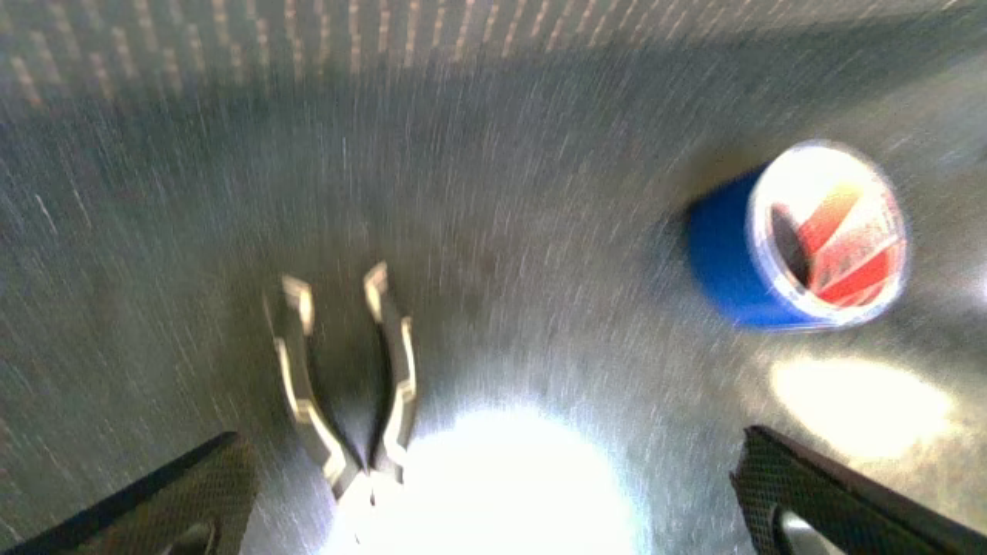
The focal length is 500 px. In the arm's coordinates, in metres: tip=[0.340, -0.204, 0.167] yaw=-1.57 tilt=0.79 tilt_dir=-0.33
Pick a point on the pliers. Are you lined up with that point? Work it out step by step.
Pliers: at (397, 380)
Spot straight below the gripper: (401, 433)
Gap right in the picture ≈ -0.004 m
Gap up in the picture ≈ 0.025 m
Picture right, in the arm's axes = (cos(yaw), sin(yaw)) = (cos(-1.57), sin(-1.57)) = (0.001, -1.000)
Picture up, in the arm's axes = (-sin(yaw), cos(yaw)) = (1.000, 0.001)
Move = gap right · picture right + gap up · picture up = -0.004 · (0.001, -1.000) + 0.025 · (1.000, 0.001) = (0.025, 0.004) m
Target = tip + move = (0.340, -0.204) + (0.025, 0.004) = (0.365, -0.200) m
Length of the move = √(0.025² + 0.004²) = 0.025 m
Lined up (within 0.02 m)? 0.025 ≥ 0.02, so no
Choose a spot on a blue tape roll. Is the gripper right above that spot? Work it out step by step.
Blue tape roll: at (794, 232)
Spot straight below the gripper: (401, 433)
Gap right in the picture ≈ 0.247 m
Gap up in the picture ≈ 0.133 m
Picture right, in the arm's axes = (cos(yaw), sin(yaw)) = (cos(-1.57), sin(-1.57)) = (0.001, -1.000)
Picture up, in the arm's axes = (-sin(yaw), cos(yaw)) = (1.000, 0.001)
Move = gap right · picture right + gap up · picture up = 0.247 · (0.001, -1.000) + 0.133 · (1.000, 0.001) = (0.133, -0.247) m
Target = tip + move = (0.340, -0.204) + (0.133, -0.247) = (0.473, -0.451) m
Length of the move = √(0.133² + (-0.247)²) = 0.281 m
Lined up (within 0.02 m)? 0.281 ≥ 0.02, so no
